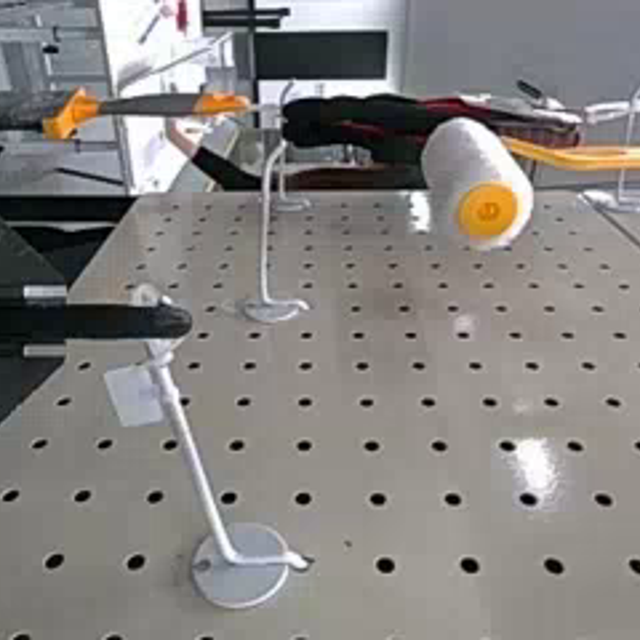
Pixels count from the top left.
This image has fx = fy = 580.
the white tag seen at <132, 390> grip opening: 1.3 cm
